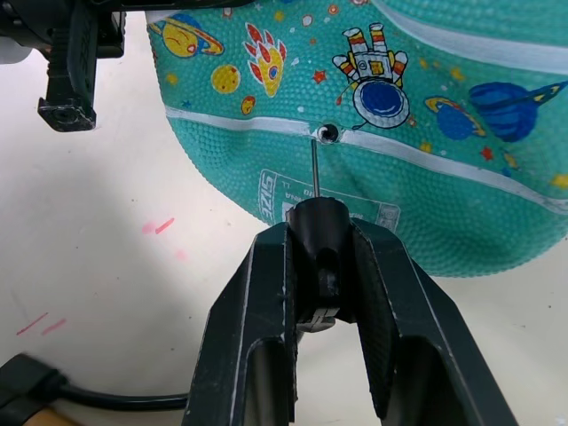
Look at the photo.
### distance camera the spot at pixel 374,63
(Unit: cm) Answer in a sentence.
Looking through the camera, the spot at pixel 374,63 is about 11.7 cm away.

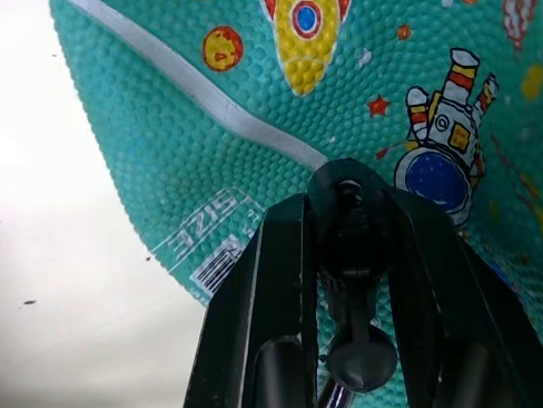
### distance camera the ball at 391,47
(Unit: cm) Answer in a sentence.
Looking through the camera, the ball at 391,47 is about 9.4 cm away.

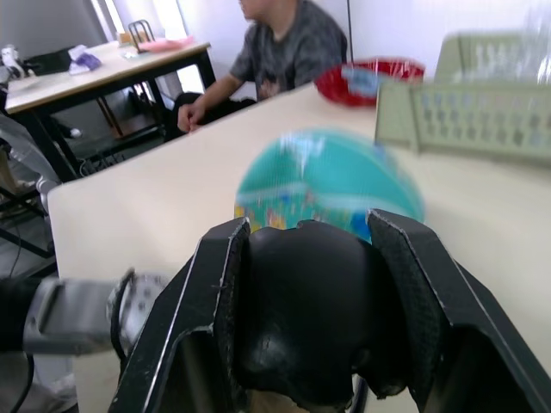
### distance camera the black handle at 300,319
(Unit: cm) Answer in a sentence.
Looking through the camera, the black handle at 300,319 is about 6.7 cm away.

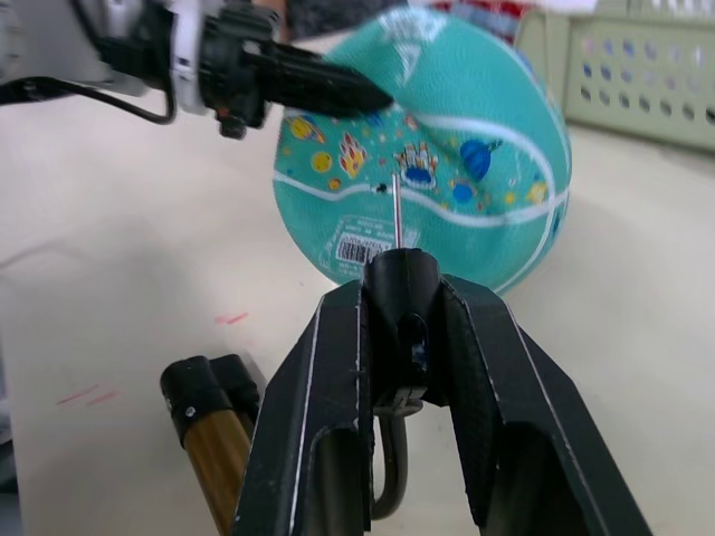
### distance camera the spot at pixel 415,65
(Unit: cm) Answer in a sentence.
Looking through the camera, the spot at pixel 415,65 is about 22.8 cm away.

